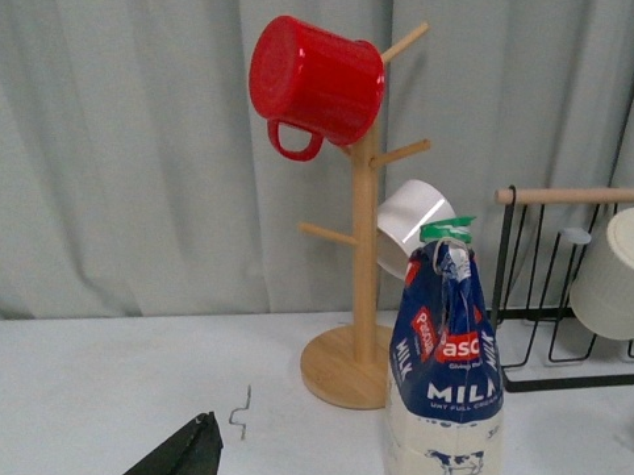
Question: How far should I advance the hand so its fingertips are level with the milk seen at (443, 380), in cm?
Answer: 16.2 centimetres

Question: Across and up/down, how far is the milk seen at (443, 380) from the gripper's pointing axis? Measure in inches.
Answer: Right: 1.1 inches; down: 4.6 inches

